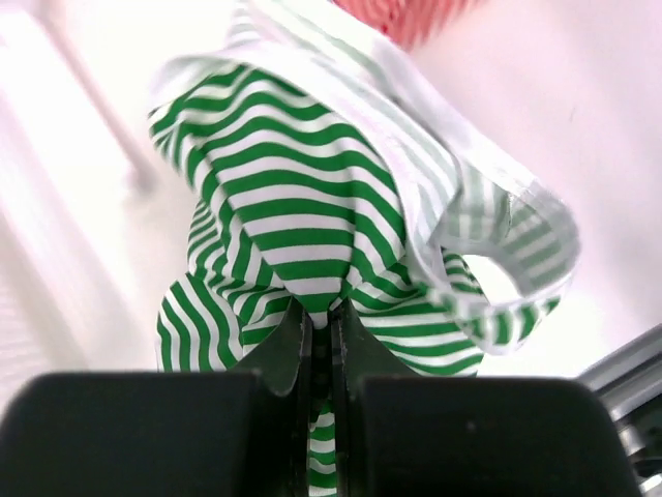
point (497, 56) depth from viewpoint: 34.5 centimeters.
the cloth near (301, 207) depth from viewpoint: 13.6 centimeters.
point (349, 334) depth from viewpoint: 10.3 centimeters.
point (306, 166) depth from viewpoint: 13.7 centimeters.
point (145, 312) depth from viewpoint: 32.3 centimeters.
